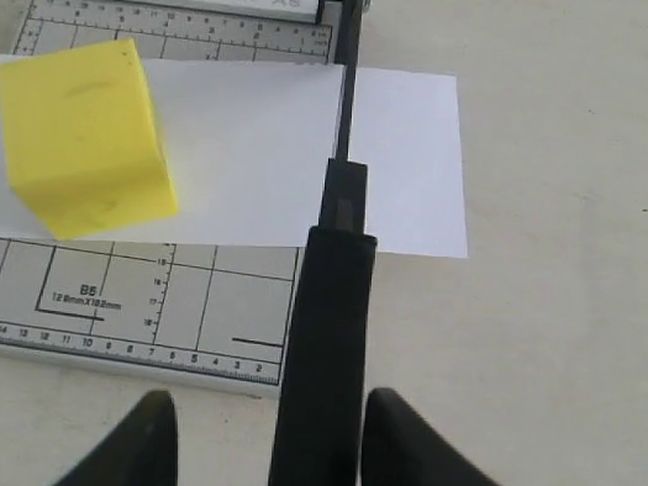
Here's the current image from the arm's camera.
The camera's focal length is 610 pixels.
[request] A hand reaching in from which edge of the photo is less likely to knock the yellow cube at (87, 169), right or left?
A. left
B. right
[reply] B
[request] If someone accidentally deleted half the image and the yellow cube at (87, 169) vanished, which half went, right or left?
A. left
B. right
[reply] A
